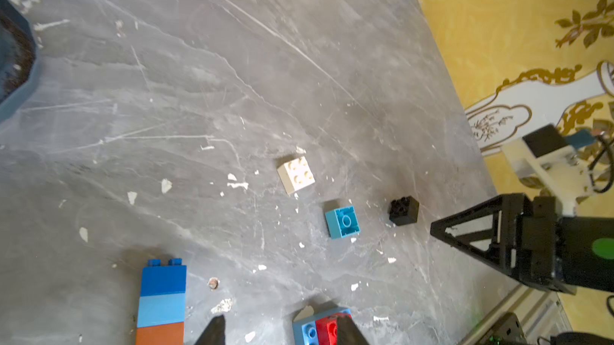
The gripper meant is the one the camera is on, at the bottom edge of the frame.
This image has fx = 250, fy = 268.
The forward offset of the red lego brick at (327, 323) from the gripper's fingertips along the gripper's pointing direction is 98 millimetres.
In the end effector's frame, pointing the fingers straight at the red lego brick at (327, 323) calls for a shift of 47 millimetres to the right and 130 millimetres down.
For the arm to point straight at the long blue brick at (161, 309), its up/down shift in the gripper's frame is 69 millimetres down.
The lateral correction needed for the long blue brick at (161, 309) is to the left.
